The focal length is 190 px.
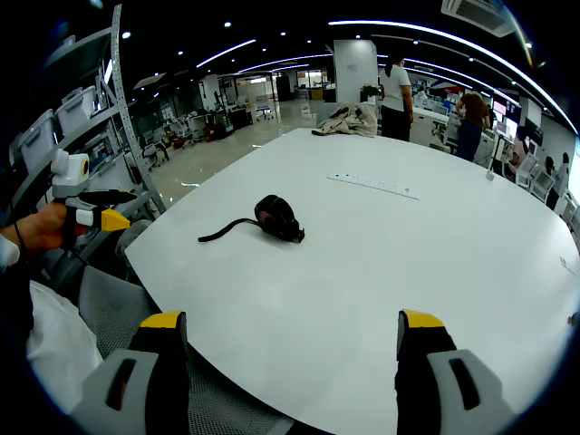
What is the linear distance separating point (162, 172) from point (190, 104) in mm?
3274

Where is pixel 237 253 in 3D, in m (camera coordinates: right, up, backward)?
(-0.120, -0.063, -0.399)

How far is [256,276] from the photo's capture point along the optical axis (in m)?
0.349

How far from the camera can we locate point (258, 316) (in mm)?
287

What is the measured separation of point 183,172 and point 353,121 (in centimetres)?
300.0

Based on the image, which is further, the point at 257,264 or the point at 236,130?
the point at 236,130

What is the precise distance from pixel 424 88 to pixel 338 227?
6686 millimetres

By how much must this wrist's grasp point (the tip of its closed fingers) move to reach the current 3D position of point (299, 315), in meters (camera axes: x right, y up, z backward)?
(0.006, -0.086, -0.158)

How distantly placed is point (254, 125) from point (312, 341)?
5.471 m

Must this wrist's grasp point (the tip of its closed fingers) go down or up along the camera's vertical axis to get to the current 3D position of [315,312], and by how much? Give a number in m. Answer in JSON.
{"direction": "down", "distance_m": 0.080}

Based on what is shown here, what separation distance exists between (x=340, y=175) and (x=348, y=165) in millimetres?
90

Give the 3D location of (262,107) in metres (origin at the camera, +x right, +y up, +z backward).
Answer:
(-0.945, 3.550, -5.024)

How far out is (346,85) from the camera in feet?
14.737

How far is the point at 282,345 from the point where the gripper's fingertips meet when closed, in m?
0.173

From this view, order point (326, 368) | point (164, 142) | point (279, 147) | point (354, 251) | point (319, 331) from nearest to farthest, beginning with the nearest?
point (326, 368) < point (319, 331) < point (354, 251) < point (279, 147) < point (164, 142)

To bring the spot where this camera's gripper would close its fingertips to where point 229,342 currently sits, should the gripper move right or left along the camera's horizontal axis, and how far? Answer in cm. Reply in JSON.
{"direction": "left", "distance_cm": 10.6}

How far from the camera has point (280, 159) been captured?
763 millimetres

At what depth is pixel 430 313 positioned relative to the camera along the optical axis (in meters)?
0.242

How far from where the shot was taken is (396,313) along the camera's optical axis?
0.850ft

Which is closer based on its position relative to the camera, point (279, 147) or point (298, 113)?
point (279, 147)

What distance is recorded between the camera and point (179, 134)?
13.708ft

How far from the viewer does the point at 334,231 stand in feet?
1.370

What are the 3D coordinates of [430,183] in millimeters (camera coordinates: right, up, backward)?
(484, 142, -539)

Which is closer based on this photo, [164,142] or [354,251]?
[354,251]

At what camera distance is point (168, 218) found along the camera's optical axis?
0.539 m

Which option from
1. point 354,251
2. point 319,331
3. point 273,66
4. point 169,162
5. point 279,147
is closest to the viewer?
point 319,331

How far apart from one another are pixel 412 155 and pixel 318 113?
2.649 ft
